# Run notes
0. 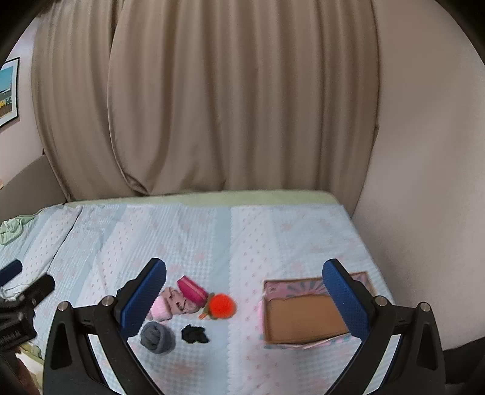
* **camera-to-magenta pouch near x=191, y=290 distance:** 460 mm
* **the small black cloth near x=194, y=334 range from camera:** 393 mm
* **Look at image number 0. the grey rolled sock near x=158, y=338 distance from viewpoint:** 341 mm
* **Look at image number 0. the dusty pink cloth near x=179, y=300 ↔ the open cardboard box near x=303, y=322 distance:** 354 mm
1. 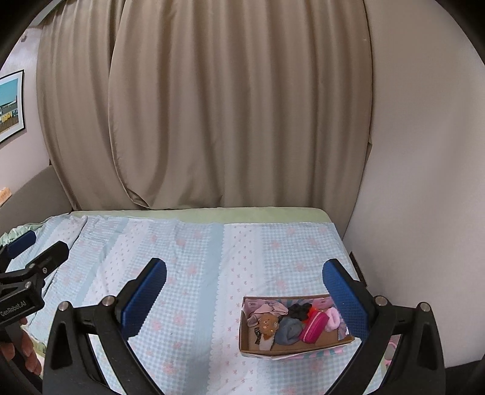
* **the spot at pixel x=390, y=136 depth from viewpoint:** 578 mm
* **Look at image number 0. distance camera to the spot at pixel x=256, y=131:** 828 mm
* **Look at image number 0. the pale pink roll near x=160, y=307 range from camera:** 441 mm
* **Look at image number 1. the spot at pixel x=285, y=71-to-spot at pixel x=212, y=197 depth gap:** 357 mm
